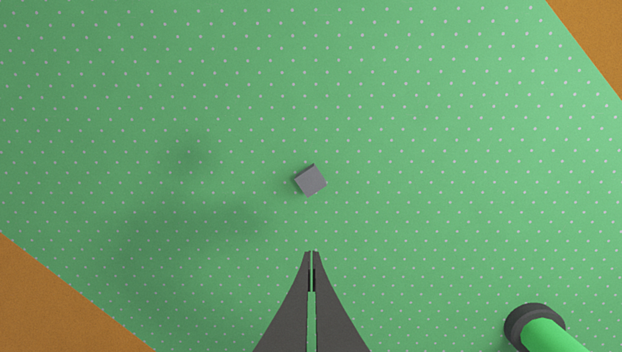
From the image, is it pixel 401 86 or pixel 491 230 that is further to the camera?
pixel 491 230

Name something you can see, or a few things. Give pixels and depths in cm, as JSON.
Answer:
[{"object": "cube", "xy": [310, 180], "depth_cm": 37.0}]

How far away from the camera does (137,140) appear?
0.396 meters

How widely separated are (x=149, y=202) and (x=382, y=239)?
1.244 ft

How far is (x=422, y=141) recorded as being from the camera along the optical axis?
0.391 metres

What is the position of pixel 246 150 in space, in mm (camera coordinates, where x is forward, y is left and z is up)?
(397, 99, 39)

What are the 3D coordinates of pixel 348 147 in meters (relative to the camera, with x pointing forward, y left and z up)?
(0.394, -0.056, 0.044)

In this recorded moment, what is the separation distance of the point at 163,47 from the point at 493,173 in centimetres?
52.1

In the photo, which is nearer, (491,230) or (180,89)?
(180,89)

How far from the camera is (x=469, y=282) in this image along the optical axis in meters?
0.436

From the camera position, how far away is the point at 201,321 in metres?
0.457

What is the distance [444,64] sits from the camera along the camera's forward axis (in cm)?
36.9

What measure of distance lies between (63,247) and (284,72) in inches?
18.24

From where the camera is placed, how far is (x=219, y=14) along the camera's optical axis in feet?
1.181

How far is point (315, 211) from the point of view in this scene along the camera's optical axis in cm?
41.5

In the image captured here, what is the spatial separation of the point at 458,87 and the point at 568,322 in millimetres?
450

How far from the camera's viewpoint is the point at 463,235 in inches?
16.51

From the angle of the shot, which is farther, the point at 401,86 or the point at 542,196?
the point at 542,196
